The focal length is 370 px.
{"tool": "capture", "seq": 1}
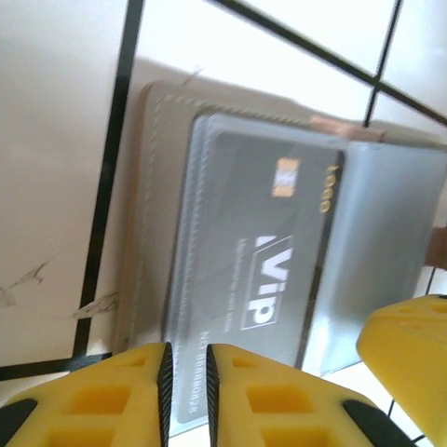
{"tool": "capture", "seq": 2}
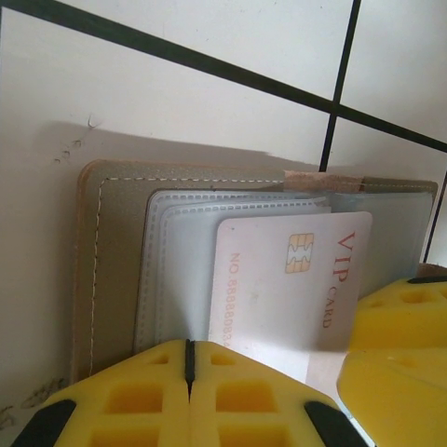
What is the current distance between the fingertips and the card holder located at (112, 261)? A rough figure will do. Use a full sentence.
The Euclidean distance from the gripper fingertips to the card holder located at (112, 261) is 35 mm.
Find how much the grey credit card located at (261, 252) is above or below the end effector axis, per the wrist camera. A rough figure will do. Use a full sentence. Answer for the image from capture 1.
The TCP, moving up or down in the tool frame to center on the grey credit card located at (261, 252), needs to go 16 mm up.
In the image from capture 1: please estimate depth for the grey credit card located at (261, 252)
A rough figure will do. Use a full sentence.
Judging by eye, the grey credit card located at (261, 252) is 112 mm from the camera.
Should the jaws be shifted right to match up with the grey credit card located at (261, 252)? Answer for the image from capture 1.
Yes.
